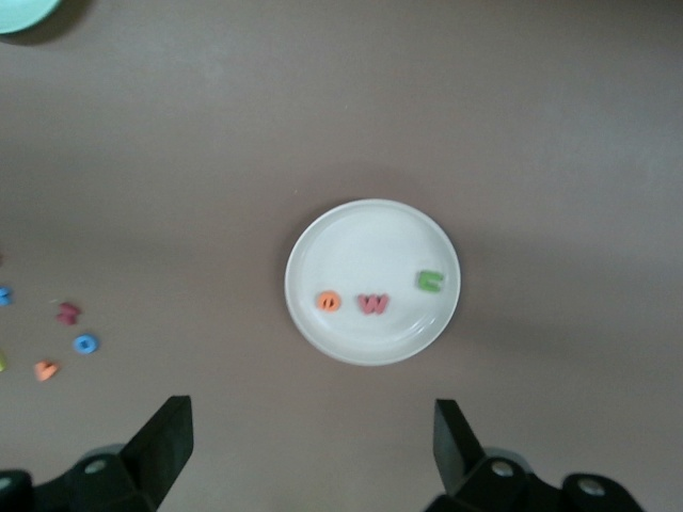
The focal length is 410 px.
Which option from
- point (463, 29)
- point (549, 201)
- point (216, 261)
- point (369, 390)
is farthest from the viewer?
point (369, 390)

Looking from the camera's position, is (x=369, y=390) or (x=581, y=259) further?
(x=369, y=390)

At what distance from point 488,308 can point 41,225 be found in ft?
1.80

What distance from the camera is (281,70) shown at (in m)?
0.43

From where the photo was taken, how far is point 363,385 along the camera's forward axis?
1.744ft

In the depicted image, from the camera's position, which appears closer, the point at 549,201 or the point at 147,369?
the point at 549,201

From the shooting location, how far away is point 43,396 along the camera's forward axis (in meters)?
0.56

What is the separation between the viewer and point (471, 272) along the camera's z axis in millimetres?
485

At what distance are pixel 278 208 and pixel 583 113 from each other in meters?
0.35

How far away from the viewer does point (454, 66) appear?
0.43 m

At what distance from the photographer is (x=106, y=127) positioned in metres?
0.46

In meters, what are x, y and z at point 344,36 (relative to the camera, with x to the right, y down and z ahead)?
(0.000, -0.228, 0.424)

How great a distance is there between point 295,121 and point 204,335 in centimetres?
28.6

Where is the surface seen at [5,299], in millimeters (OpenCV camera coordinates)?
(-426, 52, 514)

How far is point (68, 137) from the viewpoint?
0.46 m

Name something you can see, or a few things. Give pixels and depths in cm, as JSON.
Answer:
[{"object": "plate", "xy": [368, 240], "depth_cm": 47.4}]

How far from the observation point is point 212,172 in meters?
0.47

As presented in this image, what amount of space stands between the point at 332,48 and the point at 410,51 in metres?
0.08
